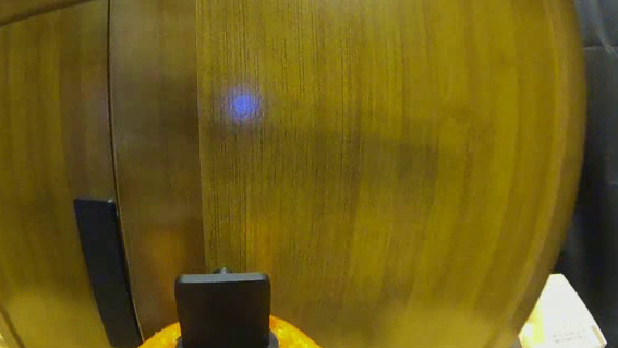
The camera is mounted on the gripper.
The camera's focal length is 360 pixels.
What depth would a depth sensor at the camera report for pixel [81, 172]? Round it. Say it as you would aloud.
Twenty centimetres
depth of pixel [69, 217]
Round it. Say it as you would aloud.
Twenty centimetres
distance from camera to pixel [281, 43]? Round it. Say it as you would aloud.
Fourteen centimetres
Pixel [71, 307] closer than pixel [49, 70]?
No
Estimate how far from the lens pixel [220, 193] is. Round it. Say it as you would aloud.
Fifteen centimetres
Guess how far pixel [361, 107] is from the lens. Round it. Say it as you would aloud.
Sixteen centimetres
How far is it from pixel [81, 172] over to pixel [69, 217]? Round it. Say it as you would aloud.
Four centimetres
